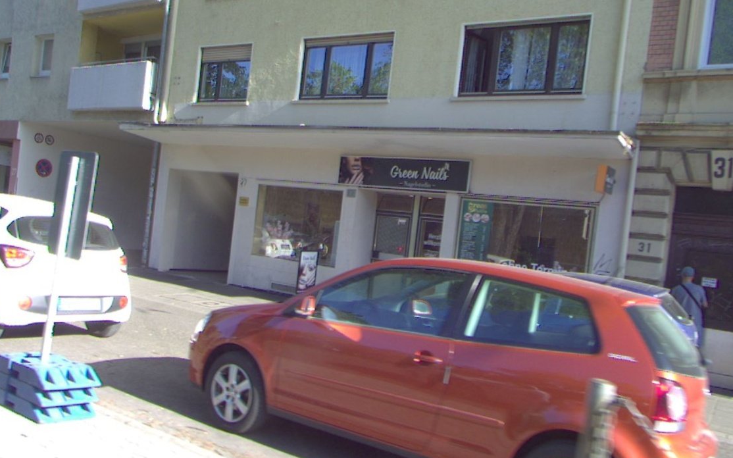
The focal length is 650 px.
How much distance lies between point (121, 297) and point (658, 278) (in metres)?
8.22

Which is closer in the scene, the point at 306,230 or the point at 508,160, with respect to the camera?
the point at 508,160

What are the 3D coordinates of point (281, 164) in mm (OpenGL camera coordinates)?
(-1955, 1416, -14825)

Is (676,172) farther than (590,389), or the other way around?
(676,172)

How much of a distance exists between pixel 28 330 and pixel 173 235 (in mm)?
9684

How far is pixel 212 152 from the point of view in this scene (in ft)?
52.4

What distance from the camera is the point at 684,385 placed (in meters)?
3.49

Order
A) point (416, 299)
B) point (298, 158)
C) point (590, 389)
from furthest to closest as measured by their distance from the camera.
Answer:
1. point (298, 158)
2. point (416, 299)
3. point (590, 389)

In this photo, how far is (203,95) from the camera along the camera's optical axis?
16584 millimetres

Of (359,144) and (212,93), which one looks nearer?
(359,144)

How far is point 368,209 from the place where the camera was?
14.1 meters

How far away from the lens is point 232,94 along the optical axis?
54.3 ft

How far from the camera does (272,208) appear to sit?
16225mm

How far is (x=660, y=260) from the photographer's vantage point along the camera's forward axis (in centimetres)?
1066

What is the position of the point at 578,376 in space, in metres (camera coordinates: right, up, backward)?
(1.16, -0.78, -3.60)

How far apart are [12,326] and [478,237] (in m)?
8.25

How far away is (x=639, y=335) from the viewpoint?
3.59 m

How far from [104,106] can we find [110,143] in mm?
5784

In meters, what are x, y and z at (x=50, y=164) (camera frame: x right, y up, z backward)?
(-10.51, 2.07, -21.28)

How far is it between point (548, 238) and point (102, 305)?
12.3 m

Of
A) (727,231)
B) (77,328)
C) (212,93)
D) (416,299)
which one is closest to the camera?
(416,299)

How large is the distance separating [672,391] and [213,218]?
1593 cm

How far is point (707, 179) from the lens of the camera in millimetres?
10390
